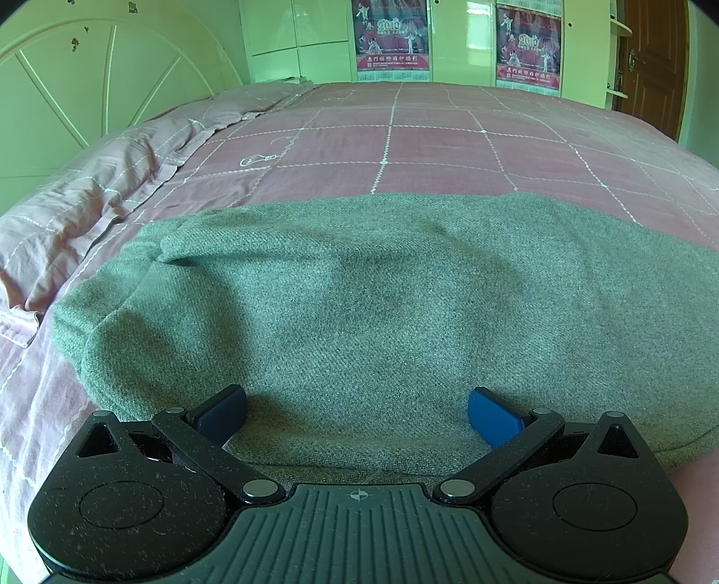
1. Need to know the nearer one: the point at (459, 320) or the rumpled pink quilt at (90, 210).
point at (459, 320)
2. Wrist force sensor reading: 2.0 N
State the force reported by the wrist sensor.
2.0 N
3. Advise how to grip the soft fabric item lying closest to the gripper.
Pinch a fold or edge gently
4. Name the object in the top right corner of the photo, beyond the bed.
A brown door
5. Could you tell me how far apart the rumpled pink quilt at (90, 210) and the pink checked bed at (404, 143) really are? I need it in mm.
448
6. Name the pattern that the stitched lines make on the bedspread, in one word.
Checked
7. Estimate depth: the pink checked bed at (404, 143). I need it in mm.
427
